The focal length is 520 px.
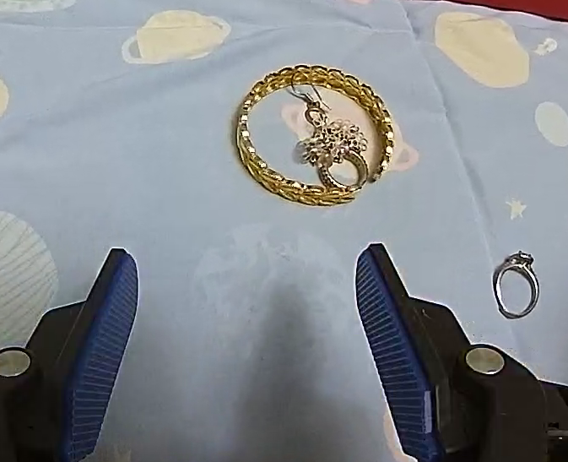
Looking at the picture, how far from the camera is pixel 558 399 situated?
0.266 feet

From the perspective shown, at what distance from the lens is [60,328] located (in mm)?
91

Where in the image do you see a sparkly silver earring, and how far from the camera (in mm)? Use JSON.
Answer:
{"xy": [329, 149], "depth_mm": 188}

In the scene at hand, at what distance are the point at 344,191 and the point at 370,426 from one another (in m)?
0.081

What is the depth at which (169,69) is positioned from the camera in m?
0.189

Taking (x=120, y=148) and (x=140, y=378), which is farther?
(x=120, y=148)

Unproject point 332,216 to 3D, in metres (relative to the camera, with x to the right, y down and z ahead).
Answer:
(0.017, -0.005, 0.178)

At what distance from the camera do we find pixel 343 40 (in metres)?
0.214

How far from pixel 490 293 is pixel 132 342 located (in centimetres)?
12.1

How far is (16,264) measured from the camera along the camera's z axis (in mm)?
147

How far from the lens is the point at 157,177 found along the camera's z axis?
6.69 inches

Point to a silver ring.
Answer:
(516, 284)

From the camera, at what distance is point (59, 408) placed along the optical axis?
75 mm

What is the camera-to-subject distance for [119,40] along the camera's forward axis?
19.0 cm

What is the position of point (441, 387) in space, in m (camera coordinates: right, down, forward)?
(0.026, 0.026, 0.081)

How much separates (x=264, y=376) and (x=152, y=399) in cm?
3.3

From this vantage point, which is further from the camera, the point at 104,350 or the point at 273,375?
the point at 273,375

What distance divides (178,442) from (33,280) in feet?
0.211

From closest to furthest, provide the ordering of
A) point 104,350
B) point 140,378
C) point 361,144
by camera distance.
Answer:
point 104,350 → point 140,378 → point 361,144
